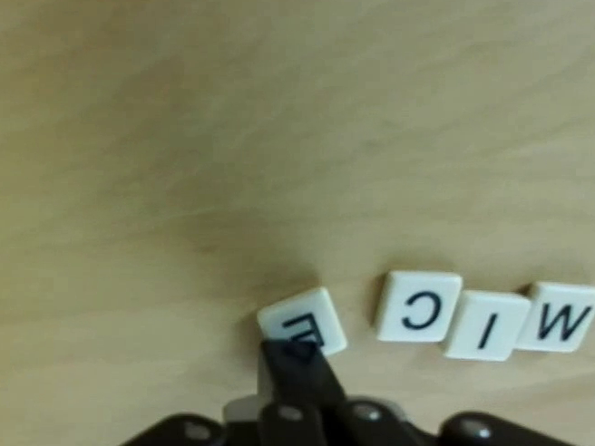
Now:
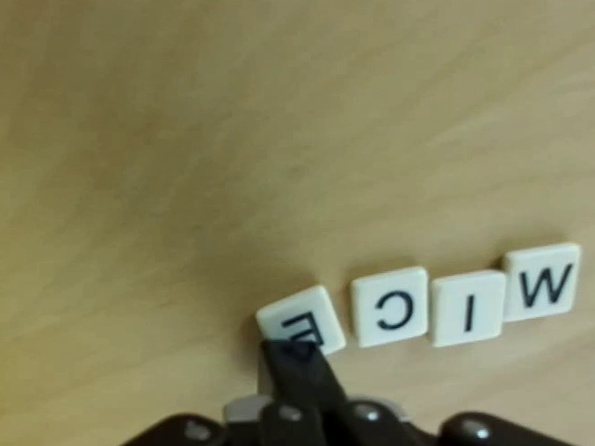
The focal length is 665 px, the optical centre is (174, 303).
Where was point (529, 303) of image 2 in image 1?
[542, 335]
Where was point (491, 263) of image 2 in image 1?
[519, 288]
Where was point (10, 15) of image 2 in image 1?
out of view
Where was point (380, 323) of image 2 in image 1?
[404, 320]
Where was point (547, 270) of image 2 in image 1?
[568, 307]
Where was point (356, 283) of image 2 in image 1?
[394, 274]
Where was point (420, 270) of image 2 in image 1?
[456, 277]
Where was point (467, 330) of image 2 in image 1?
[480, 347]
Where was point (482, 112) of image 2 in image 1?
[561, 136]
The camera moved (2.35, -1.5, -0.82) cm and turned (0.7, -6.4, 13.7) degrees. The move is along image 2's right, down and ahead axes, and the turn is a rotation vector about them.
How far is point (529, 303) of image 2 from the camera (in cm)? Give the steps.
Same point in image 1: (542, 335)
Lens distortion: small
Corrected for the turn = (542, 335) rotated by (-0.7, 6.4, -13.7) degrees = (643, 242)
Disparity in x = 643 - 529 = 114 px
Pixels from centre = 643 - 174 = 469 px
Depth = (focal length * move right - pixels from centre * move ahead) / disparity = (665 * 2.35 - 469 * (-0.82)) / 114 = (1562.75 - (-384.58)) / 114 = 1947.33 / 114 = 17.1 cm
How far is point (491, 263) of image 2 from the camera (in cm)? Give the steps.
Same point in image 1: (519, 288)
Lens distortion: small
Corrected for the turn = (519, 288) rotated by (-0.7, 6.4, -13.7) degrees = (605, 199)
Disparity in x = 605 - 491 = 114 px
Pixels from centre = 605 - 174 = 431 px
Depth = (focal length * move right - pixels from centre * move ahead) / disparity = (665 * 2.35 - 431 * (-0.82)) / 114 = (1562.75 - (-353.42)) / 114 = 1916.17 / 114 = 16.8 cm
